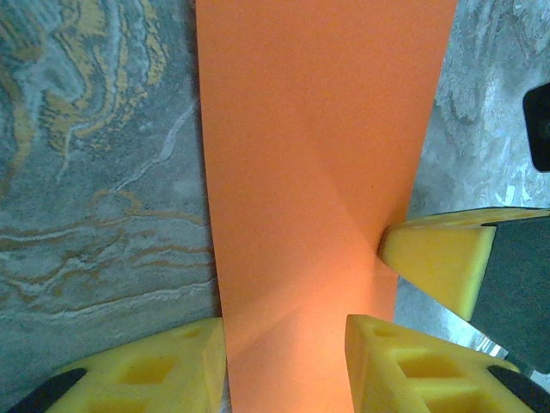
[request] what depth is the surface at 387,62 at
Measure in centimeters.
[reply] I'd say 10.9 cm.
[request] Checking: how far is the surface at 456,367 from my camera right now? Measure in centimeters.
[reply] About 6.4 cm from the camera.
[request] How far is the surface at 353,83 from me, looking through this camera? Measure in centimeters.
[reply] It's about 10.1 cm away.
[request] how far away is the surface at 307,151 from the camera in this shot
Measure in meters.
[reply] I'd estimate 0.095 m.
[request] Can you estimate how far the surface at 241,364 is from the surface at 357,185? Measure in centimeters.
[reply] Approximately 7.0 cm.
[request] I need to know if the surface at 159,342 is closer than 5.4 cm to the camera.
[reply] no
